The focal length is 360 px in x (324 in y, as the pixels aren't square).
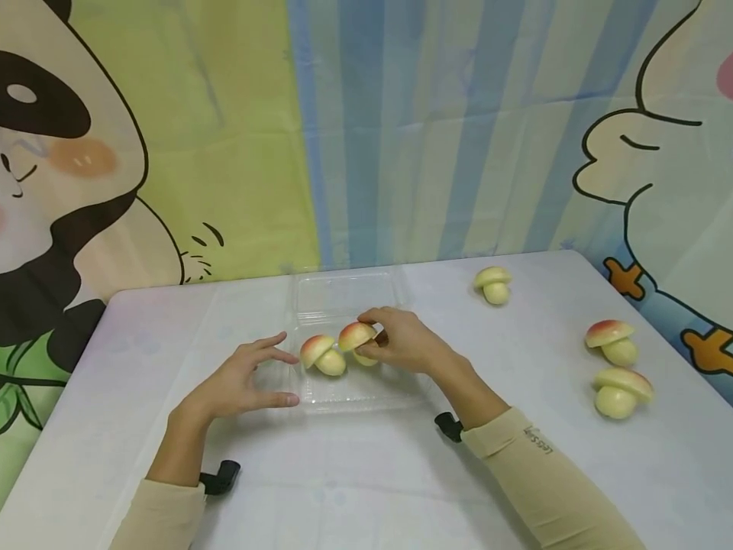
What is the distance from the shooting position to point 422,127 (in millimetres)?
561

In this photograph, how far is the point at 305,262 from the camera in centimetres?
73.9

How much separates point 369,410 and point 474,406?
174mm

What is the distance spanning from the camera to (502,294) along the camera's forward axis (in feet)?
2.26

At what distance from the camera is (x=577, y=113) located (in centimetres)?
63.1

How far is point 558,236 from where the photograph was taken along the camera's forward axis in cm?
80.5

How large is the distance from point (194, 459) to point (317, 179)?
1.559ft

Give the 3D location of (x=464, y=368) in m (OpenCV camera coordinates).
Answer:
(0.118, 0.126, 0.449)

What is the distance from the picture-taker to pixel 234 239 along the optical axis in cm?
65.4

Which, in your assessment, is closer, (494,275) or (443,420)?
(443,420)

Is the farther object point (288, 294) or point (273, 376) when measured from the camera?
point (288, 294)

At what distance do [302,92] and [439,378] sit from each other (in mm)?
460

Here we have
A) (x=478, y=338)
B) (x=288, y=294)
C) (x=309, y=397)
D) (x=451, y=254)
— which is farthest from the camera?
(x=451, y=254)

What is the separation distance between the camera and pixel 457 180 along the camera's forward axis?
0.65 meters

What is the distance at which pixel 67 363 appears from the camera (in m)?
0.55

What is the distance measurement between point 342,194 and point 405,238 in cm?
17.4

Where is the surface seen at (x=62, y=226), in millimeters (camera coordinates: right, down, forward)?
(-504, -90, 542)

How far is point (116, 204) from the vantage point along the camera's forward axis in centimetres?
57.3

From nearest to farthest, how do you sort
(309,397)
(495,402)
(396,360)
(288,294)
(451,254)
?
(495,402) → (396,360) → (309,397) → (288,294) → (451,254)

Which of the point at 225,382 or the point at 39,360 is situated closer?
the point at 225,382

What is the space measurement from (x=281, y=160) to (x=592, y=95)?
0.51 m

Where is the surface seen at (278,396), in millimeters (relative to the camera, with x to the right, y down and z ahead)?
(-115, 176, 456)

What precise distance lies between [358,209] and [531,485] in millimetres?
491
